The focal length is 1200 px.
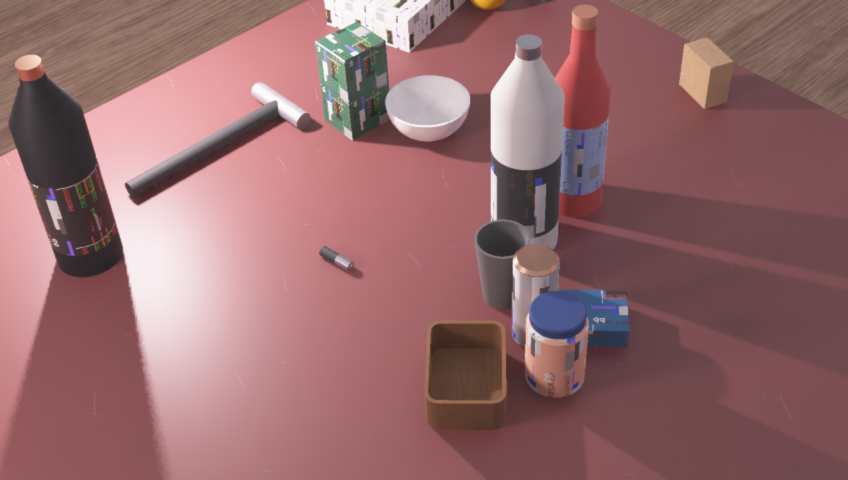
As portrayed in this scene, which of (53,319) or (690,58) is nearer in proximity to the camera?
(53,319)

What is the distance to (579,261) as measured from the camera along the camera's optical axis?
5.122 ft

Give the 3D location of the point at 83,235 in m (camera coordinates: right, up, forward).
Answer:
(-0.433, 0.006, 1.529)

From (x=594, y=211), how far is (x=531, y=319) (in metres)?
0.34

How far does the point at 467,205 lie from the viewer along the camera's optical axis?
164.8cm

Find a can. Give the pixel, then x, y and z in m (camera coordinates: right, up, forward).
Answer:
(531, 283), at (0.123, -0.050, 1.372)

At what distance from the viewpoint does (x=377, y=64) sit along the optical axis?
5.612ft

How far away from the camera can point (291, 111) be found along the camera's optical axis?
1.78 meters

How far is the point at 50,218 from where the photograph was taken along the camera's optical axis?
4.953 feet

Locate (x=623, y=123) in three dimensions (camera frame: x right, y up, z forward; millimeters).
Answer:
(293, 171, 1764)

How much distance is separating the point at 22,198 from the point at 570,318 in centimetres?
82.8

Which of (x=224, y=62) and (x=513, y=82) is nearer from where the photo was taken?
(x=513, y=82)

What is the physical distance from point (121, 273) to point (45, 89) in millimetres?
283

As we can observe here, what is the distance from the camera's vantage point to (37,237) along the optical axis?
64.43 inches

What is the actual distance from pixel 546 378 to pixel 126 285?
569 mm

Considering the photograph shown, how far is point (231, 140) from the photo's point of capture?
1.75 m

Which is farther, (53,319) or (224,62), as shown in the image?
(224,62)

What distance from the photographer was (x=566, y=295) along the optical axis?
135.8cm

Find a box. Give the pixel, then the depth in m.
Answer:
(706, 72), 1.742 m
